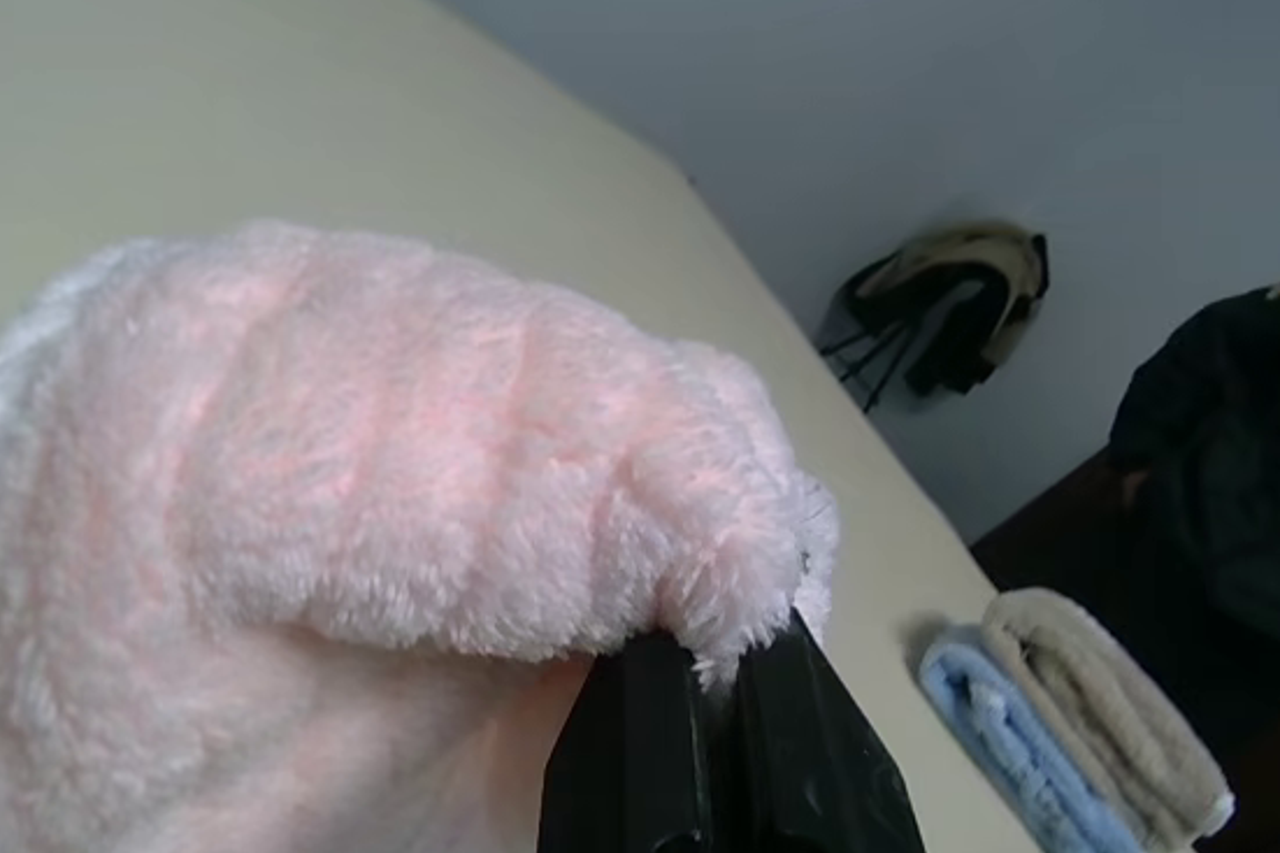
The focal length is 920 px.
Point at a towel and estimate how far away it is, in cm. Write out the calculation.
Pixel: (1086, 842)
Edge pixels: (994, 785), (1053, 740)
Size in the image = √((1053 − 994)² + (785 − 740)²) = 74 px
Actual size ≈ 4.4 cm
Distance = focal length × actual size / size in the image = 920 × 4.4 / 74 = 54.7 cm
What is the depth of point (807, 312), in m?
1.967
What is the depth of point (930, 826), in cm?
46.4
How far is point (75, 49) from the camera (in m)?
0.396
